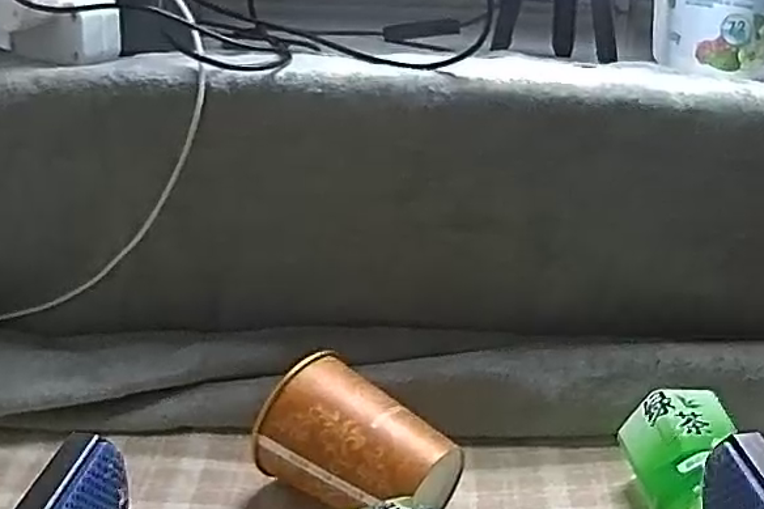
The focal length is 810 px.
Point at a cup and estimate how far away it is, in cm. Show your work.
Location: (339, 440)
Edge pixels: (320, 501), (394, 399)
Span in the image = √((394 − 320)² + (501 − 399)²) = 126 px
Real span ≈ 5.9 cm
Depth = focal length × real span ÷ span in the image = 810 × 5.9 ÷ 126 = 37.9 cm
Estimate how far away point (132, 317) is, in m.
0.460
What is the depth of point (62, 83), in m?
0.415
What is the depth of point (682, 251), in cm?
45.7
